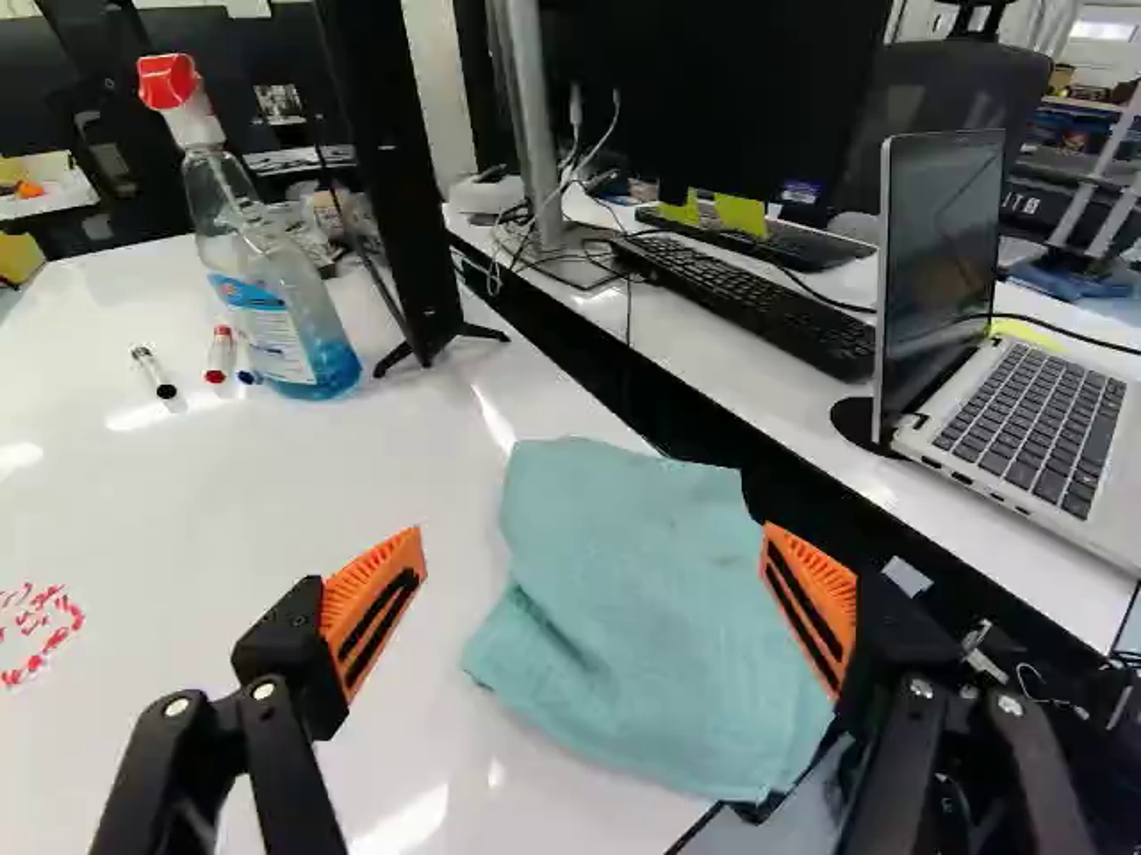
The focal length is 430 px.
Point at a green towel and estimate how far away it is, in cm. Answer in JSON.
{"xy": [649, 615], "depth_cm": 22.3}
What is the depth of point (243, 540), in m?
0.300
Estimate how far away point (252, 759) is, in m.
0.092
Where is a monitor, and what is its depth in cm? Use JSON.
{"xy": [384, 161], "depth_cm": 29.7}
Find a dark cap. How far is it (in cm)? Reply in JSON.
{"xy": [166, 392], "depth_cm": 42.1}
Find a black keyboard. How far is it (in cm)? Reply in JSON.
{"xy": [760, 293], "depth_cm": 54.5}
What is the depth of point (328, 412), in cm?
41.1
